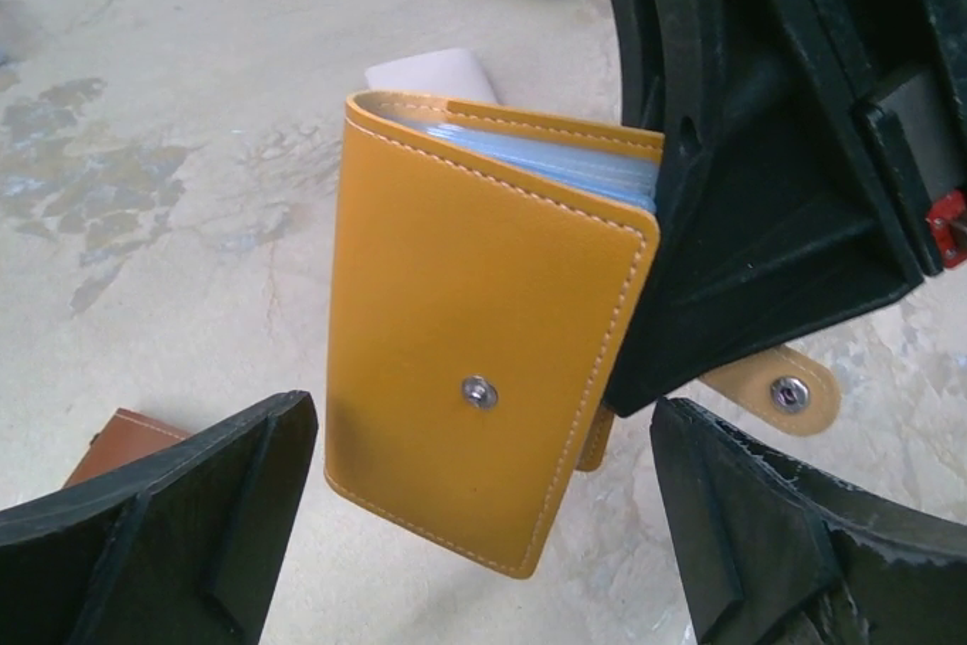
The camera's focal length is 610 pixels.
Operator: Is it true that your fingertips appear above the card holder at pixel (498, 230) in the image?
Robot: No.
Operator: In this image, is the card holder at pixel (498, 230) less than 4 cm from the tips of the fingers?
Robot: No.
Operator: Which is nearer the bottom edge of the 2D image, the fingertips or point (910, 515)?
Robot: Point (910, 515).
